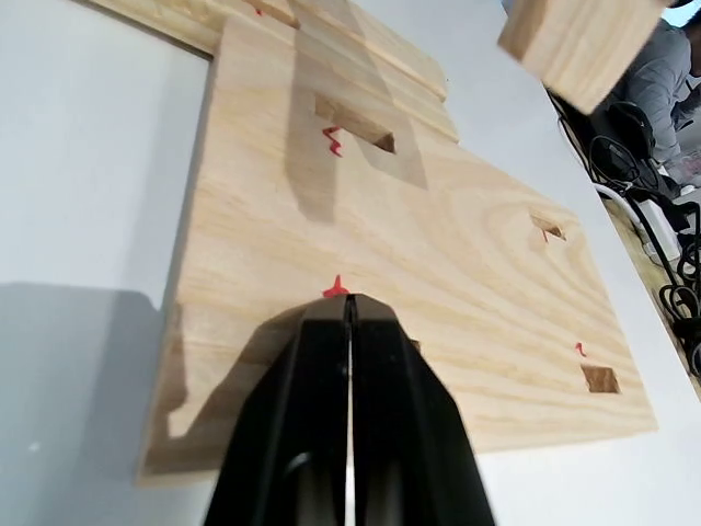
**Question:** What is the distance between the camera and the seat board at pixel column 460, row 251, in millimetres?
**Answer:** 151 millimetres

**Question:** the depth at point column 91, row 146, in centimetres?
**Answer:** 9.9 centimetres

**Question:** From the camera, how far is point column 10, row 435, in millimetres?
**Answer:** 68 millimetres

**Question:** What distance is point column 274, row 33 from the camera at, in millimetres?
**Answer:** 142 millimetres

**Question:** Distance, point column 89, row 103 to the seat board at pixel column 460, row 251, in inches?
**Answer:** 5.8 inches

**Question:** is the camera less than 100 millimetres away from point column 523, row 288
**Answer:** no

